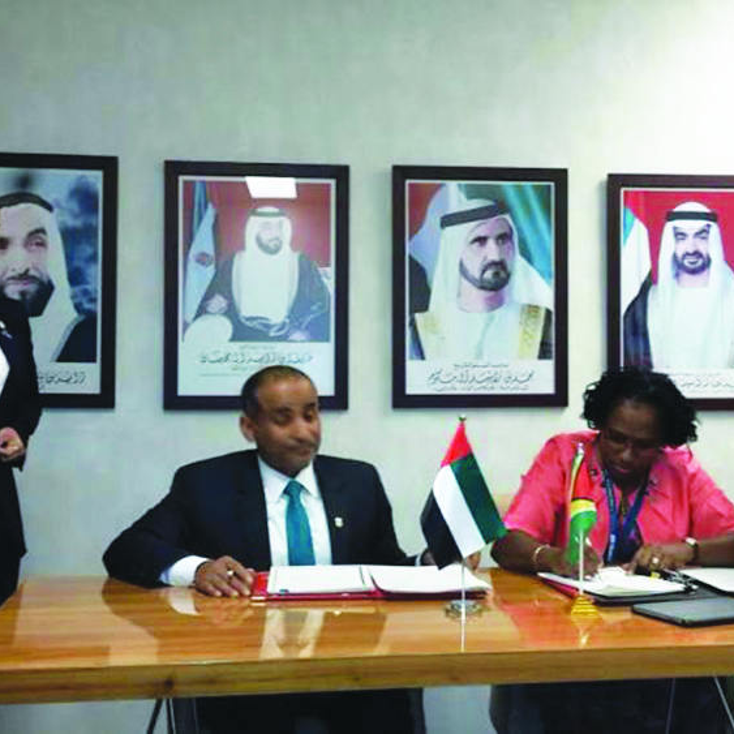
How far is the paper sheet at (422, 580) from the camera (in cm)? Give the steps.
Endpoints: (371, 579), (486, 580)
True span ≈ 22.8 cm
Span in the image = √((486 - 371)² + (580 - 579)²) = 115 px
Focal length ≈ 1060 px
Depth = focal length × true span / span in the image = 1060 × 22.8 / 115 = 210.2 cm
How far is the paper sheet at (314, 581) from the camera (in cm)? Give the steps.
Endpoints: (266, 582), (372, 579)
True span ≈ 21.1 cm
Span in the image = √((372 - 266)² + (582 - 579)²) = 106 px
Depth = focal length × true span / span in the image = 1060 × 21.1 / 106 = 211.0 cm
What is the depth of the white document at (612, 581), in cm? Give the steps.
Endpoints: (546, 583), (686, 584)
True span ≈ 27.9 cm
Span in the image = √((686 - 546)² + (584 - 583)²) = 140 px
Depth = focal length × true span / span in the image = 1060 × 27.9 / 140 = 211.2 cm
